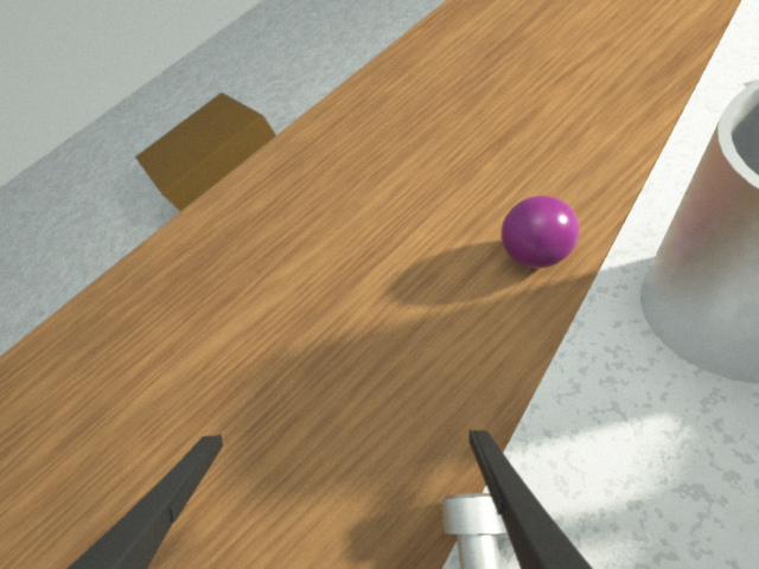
Question: The bolt: lateral and vertical shift needed to align the TCP, in cm? A rough figure will do. Positive means left and up.
Answer: -5, -5

Question: Please estimate how far the bolt lies ahead of the gripper tips along its pointing axis. Measure in cm. A rough figure will do.
Answer: 1

Question: How far must the end effector move forward until its tips are level with the ball, in cm? A rough figure will do.
Answer: 8

Question: how far away is pixel (261, 205) from the camera in this shot
Measure in cm. A rough figure will do.
Answer: 34

Question: What do the fingertips have to move, sideways, up/down and forward/back, to reach pixel (415, 123), in cm? A rough figure will do. Count left and up and forward as positive.
Answer: -5, 14, 25

Question: Quick check: fingertips to pixel (495, 364), along the approach axis, how far, in cm? A rough figure will do.
Answer: 8

Question: Robot, how far up or down in your own frame do you need to shift to line up with the ball, in cm? A rough figure will do. Positive means up.
Answer: 6

